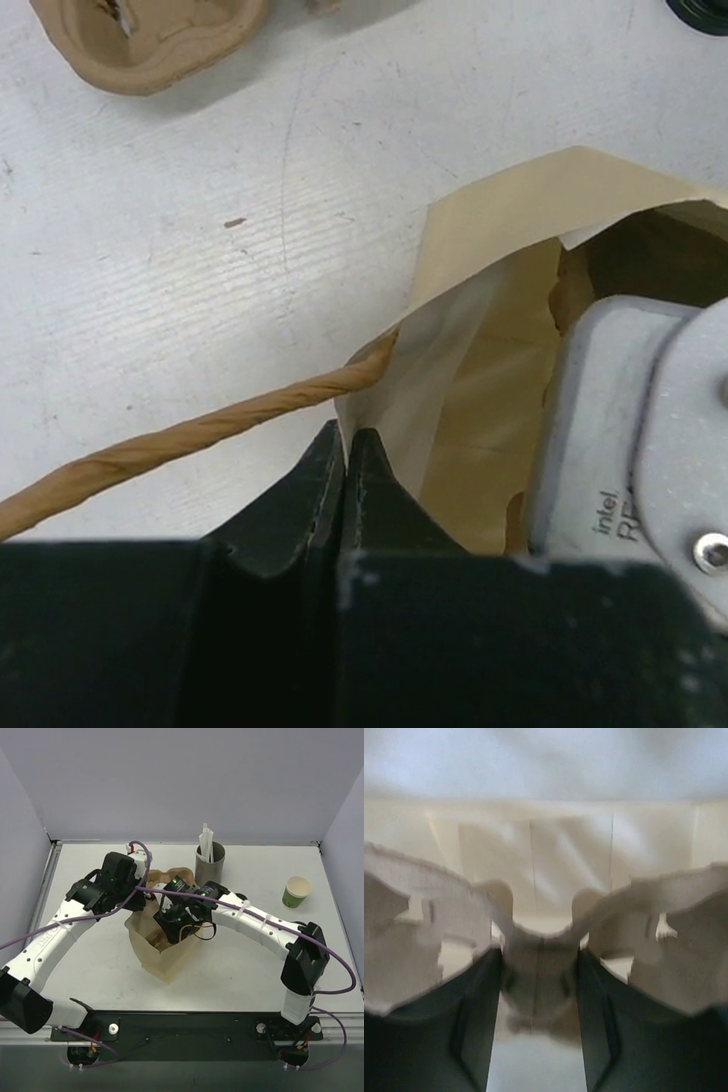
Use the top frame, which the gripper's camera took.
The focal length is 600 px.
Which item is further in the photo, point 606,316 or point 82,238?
point 82,238

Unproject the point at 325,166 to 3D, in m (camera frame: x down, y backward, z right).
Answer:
(-0.114, -0.345, -0.022)

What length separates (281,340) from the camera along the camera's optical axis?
0.354 metres

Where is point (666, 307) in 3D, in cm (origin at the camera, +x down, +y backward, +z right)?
(-0.8, -7.9, 4.1)

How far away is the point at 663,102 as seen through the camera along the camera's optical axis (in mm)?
362

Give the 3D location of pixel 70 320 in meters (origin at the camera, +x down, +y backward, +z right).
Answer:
(-0.025, -0.340, -0.167)

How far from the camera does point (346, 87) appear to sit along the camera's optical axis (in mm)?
341

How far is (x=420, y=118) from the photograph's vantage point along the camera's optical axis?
1.140 ft

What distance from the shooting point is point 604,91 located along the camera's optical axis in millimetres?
357

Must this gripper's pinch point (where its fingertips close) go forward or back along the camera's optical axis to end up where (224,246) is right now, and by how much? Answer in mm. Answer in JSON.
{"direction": "forward", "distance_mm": 195}

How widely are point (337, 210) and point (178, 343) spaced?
121 mm

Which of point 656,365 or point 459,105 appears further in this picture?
point 459,105

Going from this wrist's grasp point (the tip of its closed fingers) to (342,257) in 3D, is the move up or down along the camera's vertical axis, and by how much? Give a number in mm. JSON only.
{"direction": "up", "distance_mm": 82}

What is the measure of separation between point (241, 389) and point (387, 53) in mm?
211

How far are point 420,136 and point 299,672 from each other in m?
0.334

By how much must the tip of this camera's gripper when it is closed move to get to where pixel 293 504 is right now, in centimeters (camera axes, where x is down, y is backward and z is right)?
(0.3, 5.6, -0.8)

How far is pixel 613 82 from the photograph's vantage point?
0.357 m

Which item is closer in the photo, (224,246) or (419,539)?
(419,539)

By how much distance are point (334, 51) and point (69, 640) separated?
0.362m

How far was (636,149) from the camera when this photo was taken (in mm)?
363

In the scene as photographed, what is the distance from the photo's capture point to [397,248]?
1.164 ft

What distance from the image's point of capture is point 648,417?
0.075m

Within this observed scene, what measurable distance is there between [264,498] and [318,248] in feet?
0.884

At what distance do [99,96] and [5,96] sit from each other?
1.92 inches

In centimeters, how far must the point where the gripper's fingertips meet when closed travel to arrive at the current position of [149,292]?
23.5
